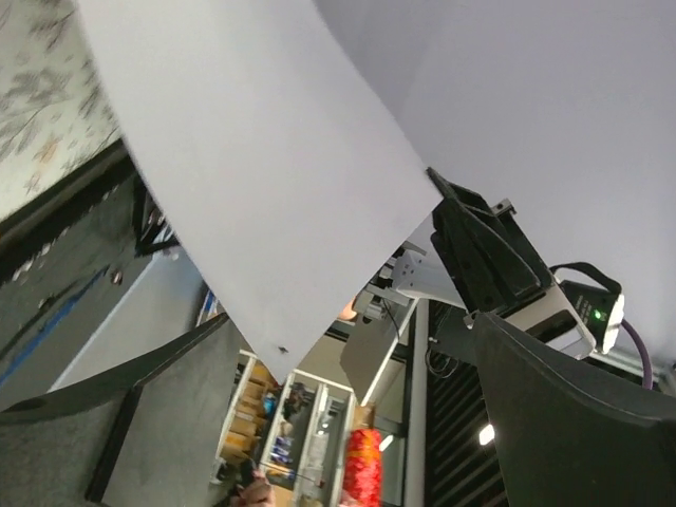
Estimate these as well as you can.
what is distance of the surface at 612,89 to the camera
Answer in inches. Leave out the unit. 23.9
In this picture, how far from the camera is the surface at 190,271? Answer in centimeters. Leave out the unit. 60.3
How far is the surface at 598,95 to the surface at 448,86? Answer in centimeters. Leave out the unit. 20.9
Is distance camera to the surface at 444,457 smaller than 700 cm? Yes
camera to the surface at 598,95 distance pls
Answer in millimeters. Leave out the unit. 615
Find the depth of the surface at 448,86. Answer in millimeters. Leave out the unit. 651
